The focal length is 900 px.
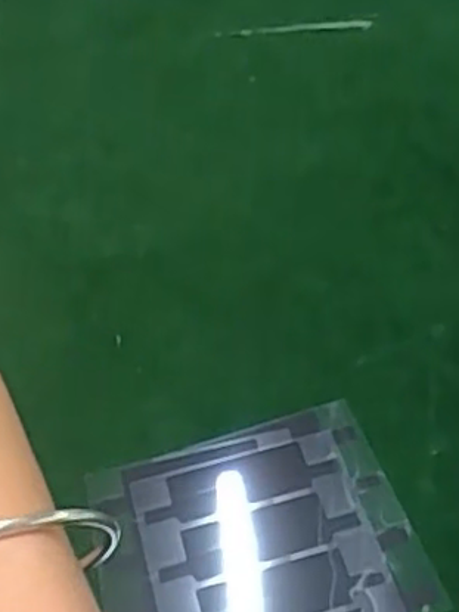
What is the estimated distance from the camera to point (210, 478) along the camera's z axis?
0.319 metres

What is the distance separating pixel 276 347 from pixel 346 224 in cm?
7.7

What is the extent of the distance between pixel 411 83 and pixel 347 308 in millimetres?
157

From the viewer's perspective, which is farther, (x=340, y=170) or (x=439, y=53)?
(x=439, y=53)

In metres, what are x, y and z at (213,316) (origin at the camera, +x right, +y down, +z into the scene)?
(-0.007, 0.005, 0.381)

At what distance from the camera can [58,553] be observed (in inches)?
8.90

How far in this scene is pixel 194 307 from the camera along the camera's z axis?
38.8 centimetres

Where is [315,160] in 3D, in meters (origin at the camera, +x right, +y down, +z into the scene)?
(0.042, -0.071, 0.443)

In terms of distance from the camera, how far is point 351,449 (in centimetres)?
32.4

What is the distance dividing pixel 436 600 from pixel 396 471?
0.051 meters

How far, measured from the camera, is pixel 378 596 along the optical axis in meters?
0.284

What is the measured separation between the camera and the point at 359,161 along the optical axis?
433 mm

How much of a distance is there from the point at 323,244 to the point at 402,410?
0.096m

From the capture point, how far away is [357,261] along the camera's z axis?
1.270ft

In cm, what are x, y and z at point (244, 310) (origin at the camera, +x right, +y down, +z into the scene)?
(0.6, 0.2, 37.8)

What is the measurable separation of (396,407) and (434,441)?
2.0 cm

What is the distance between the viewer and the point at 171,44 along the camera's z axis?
1.750 ft

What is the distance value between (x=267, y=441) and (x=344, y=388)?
39 mm

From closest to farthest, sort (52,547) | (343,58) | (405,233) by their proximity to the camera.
(52,547)
(405,233)
(343,58)

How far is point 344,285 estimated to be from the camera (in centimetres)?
37.9

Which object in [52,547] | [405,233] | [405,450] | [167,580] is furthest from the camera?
[405,233]

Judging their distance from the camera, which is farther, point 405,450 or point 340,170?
point 340,170

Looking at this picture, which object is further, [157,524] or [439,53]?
[439,53]
